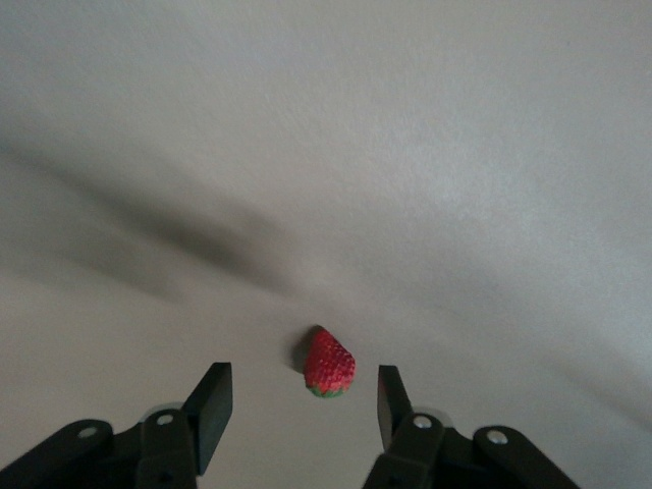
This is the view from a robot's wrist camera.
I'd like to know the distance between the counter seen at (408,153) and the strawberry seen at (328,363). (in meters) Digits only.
0.122
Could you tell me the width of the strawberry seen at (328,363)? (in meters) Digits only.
0.030
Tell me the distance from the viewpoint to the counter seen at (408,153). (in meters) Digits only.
0.211
